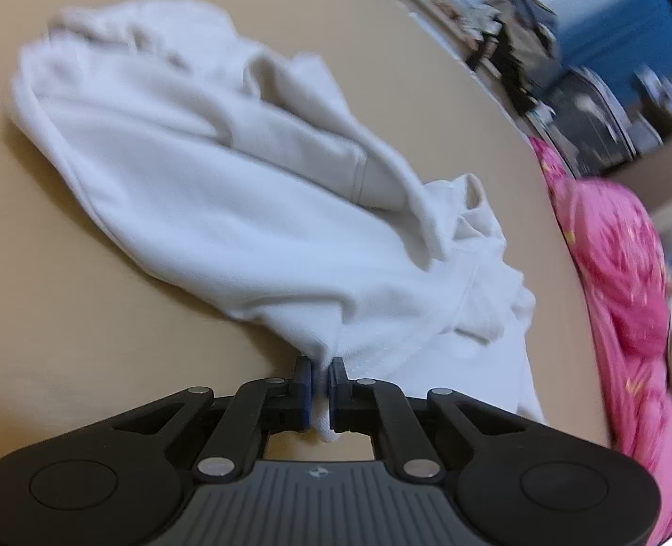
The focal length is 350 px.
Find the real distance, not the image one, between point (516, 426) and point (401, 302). 4.7 in
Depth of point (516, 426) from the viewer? 2.9 in
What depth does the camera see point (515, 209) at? 23.7 in
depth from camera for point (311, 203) 7.3 in
